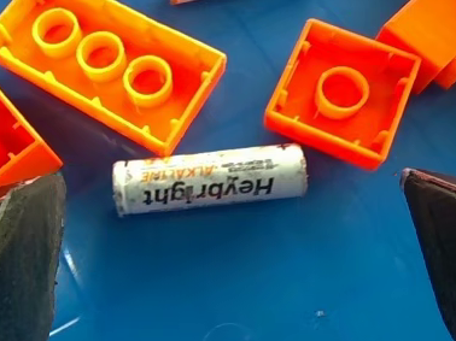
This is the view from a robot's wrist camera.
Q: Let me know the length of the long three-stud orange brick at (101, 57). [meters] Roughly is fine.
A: 0.06m
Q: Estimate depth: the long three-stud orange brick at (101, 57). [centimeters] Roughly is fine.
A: 13cm
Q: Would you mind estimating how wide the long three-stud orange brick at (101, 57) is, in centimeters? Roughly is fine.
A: 3cm
